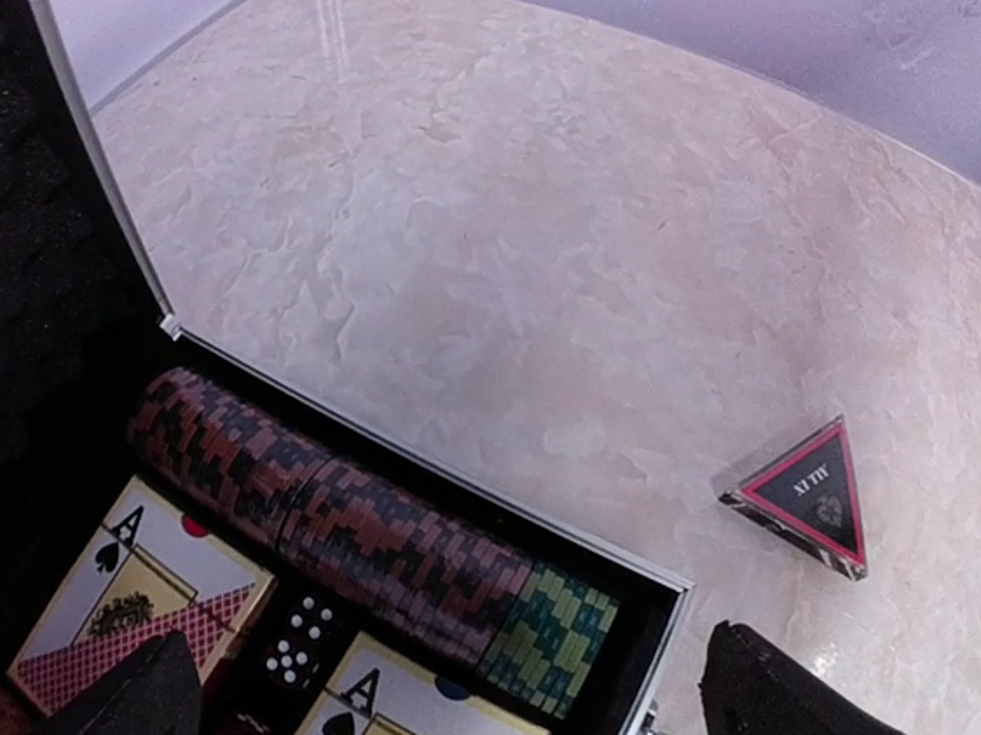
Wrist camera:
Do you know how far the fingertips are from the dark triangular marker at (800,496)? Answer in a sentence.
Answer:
The Euclidean distance from the gripper fingertips to the dark triangular marker at (800,496) is 172 mm.
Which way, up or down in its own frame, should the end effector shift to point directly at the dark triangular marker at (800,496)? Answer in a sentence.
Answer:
For pointing at the dark triangular marker at (800,496), the required vertical shift in the tool frame is down.
